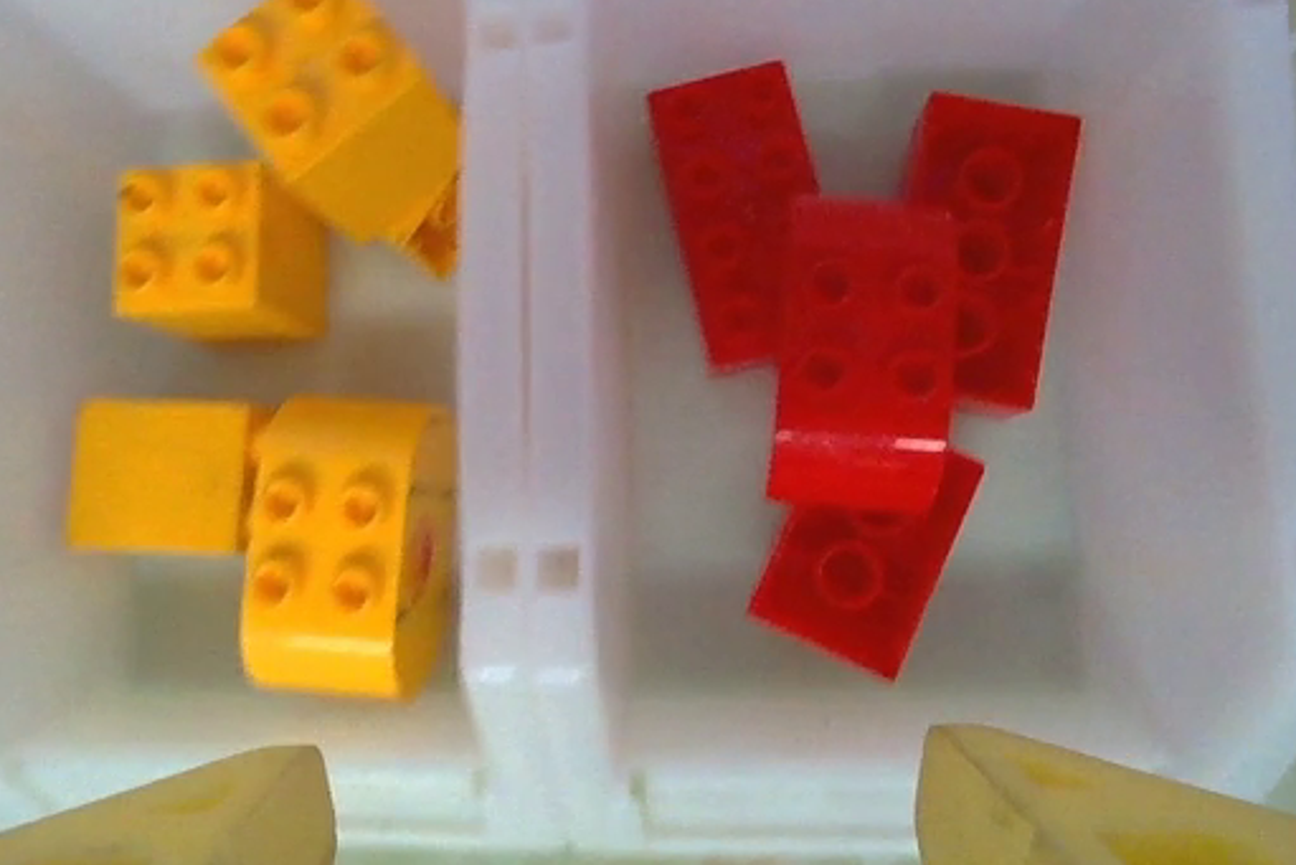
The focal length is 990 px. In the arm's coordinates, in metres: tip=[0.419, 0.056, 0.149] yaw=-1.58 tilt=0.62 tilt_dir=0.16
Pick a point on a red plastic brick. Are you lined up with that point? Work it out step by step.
Red plastic brick: pixel (848, 582)
Spot straight below the gripper: (692, 657)
Error right in the image ≈ 0.033 m
Error up in the image ≈ 0.016 m
Image right, in the arm's axes = (cos(yaw), sin(yaw)) = (cos(-1.58), sin(-1.58)) = (-0.009, -1.000)
Image up, in the arm's axes = (-sin(yaw), cos(yaw)) = (1.000, -0.009)
Move = error right × image right + error up × image up = 0.033 × (-0.009, -1.000) + 0.016 × (1.000, -0.009) = (0.016, -0.033) m
Target = tip + move = (0.419, 0.056) + (0.016, -0.033) = (0.435, 0.023) m
Distance to move = √(0.016² + (-0.033)²) = 0.037 m
Lined up (within 0.02 m)? 0.037 ≥ 0.02, so no
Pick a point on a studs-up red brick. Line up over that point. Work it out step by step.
Studs-up red brick: pixel (990, 163)
Spot straight below the gripper: (692, 657)
Error right in the image ≈ 0.068 m
Error up in the image ≈ 0.103 m
Image right, in the arm's axes = (cos(yaw), sin(yaw)) = (cos(-1.58), sin(-1.58)) = (-0.009, -1.000)
Image up, in the arm's axes = (-sin(yaw), cos(yaw)) = (1.000, -0.009)
Move = error right × image right + error up × image up = 0.068 × (-0.009, -1.000) + 0.103 × (1.000, -0.009) = (0.102, -0.069) m
Target = tip + move = (0.419, 0.056) + (0.102, -0.069) = (0.521, -0.013) m
Distance to move = √(0.102² + (-0.069)²) = 0.123 m
Already lined up (within 0.02 m)? 0.123 ≥ 0.02, so no
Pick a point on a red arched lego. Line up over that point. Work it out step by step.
Red arched lego: pixel (871, 267)
Spot straight below the gripper: (692, 657)
Error right in the image ≈ 0.038 m
Error up in the image ≈ 0.075 m
Image right, in the arm's axes = (cos(yaw), sin(yaw)) = (cos(-1.58), sin(-1.58)) = (-0.009, -1.000)
Image up, in the arm's axes = (-sin(yaw), cos(yaw)) = (1.000, -0.009)
Move = error right × image right + error up × image up = 0.038 × (-0.009, -1.000) + 0.075 × (1.000, -0.009) = (0.075, -0.039) m
Target = tip + move = (0.419, 0.056) + (0.075, -0.039) = (0.494, 0.017) m
Distance to move = √(0.075² + (-0.039)²) = 0.085 m
Already lined up (within 0.02 m)? 0.085 ≥ 0.02, so no
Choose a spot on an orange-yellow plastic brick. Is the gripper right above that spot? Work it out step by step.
Orange-yellow plastic brick: pixel (353, 518)
Spot straight below the gripper: (692, 657)
Error right in the image ≈ -0.062 m
Error up in the image ≈ 0.031 m
Image right, in the arm's axes = (cos(yaw), sin(yaw)) = (cos(-1.58), sin(-1.58)) = (-0.009, -1.000)
Image up, in the arm's axes = (-sin(yaw), cos(yaw)) = (1.000, -0.009)
Move = error right × image right + error up × image up = -0.062 × (-0.009, -1.000) + 0.031 × (1.000, -0.009) = (0.032, 0.062) m
Target = tip + move = (0.419, 0.056) + (0.032, 0.062) = (0.451, 0.118) m
Distance to move = √(0.032² + 0.062²) = 0.070 m
Lined up (within 0.02 m)? 0.070 ≥ 0.02, so no
